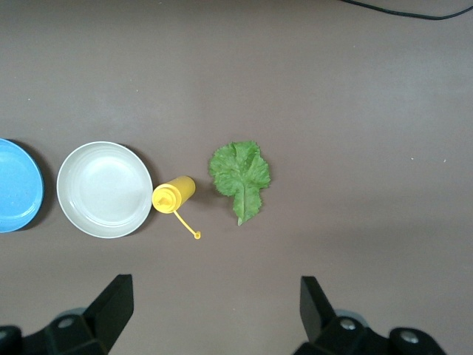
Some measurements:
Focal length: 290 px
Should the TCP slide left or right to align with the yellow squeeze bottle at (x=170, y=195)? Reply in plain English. To reach the yellow squeeze bottle at (x=170, y=195), the hand has to go left.
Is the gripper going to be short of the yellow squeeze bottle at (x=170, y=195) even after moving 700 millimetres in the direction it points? No
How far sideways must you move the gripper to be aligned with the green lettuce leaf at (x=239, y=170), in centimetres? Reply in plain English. The side offset from the fingertips to the green lettuce leaf at (x=239, y=170) works out to 1.6 centimetres right.
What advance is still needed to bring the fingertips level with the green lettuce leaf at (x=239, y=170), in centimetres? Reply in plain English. The approach depth from the fingertips to the green lettuce leaf at (x=239, y=170) is about 41.1 centimetres.
